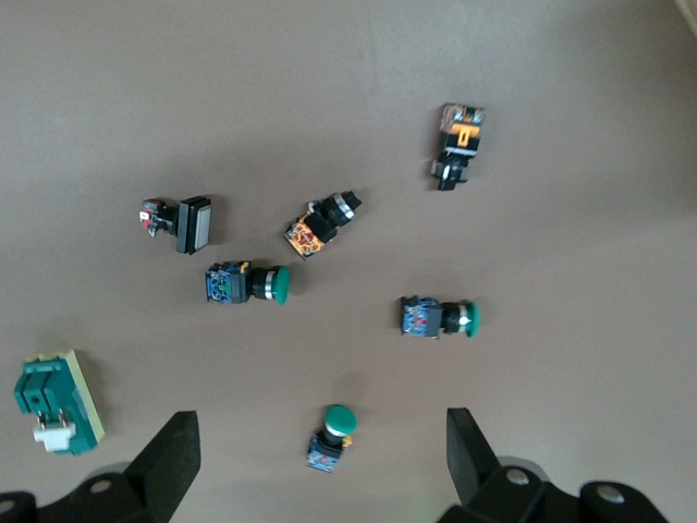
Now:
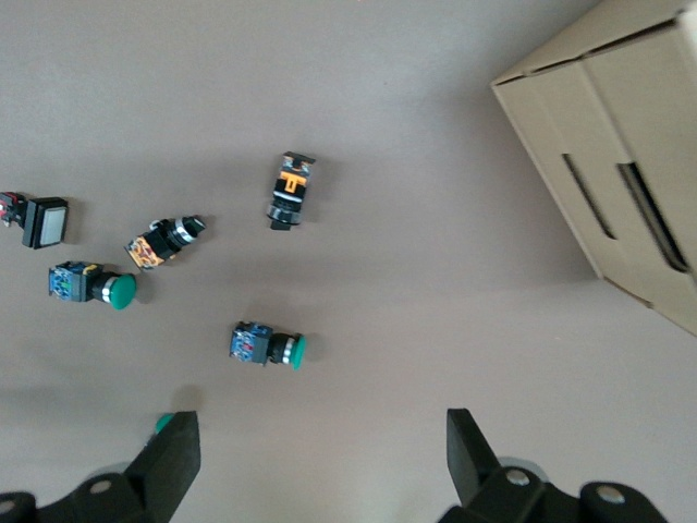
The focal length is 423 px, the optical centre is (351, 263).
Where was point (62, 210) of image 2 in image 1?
[209, 209]
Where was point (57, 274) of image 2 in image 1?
[213, 277]
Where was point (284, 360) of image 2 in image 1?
[460, 328]
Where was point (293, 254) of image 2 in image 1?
[455, 215]
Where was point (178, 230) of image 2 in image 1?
[340, 208]
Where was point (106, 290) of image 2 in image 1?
[268, 285]
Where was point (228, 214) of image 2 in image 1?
[383, 183]
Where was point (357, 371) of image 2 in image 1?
[526, 328]
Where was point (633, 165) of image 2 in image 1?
out of view
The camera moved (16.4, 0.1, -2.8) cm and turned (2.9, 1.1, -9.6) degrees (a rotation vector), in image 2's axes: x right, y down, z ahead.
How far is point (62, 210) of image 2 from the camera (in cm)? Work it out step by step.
In image 1: (209, 209)
Lens distortion: small
Corrected for the turn = (209, 209) rotated by (-2.9, -1.1, 9.6) degrees = (210, 207)
Shift in x = 210 - 62 = 148 px
Pixels from centre = 210 - 351 = -141 px
Depth = (focal length * move right - pixels from centre * move ahead) / shift = (423 * 16.4 - (-141) * (-2.8)) / 148 = (6937.2 - 394.8) / 148 = 6542.4 / 148 = 44.2 cm
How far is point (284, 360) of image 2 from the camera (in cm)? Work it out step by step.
In image 1: (460, 328)
Lens distortion: small
Corrected for the turn = (460, 328) rotated by (-2.9, -1.1, 9.6) degrees = (438, 366)
Shift in x = 438 - 284 = 154 px
Pixels from centre = 438 - 351 = 87 px
Depth = (focal length * move right - pixels from centre * move ahead) / shift = (423 * 16.4 - 87 * (-2.8)) / 154 = (6937.2 - (-243.6)) / 154 = 7180.8 / 154 = 46.6 cm
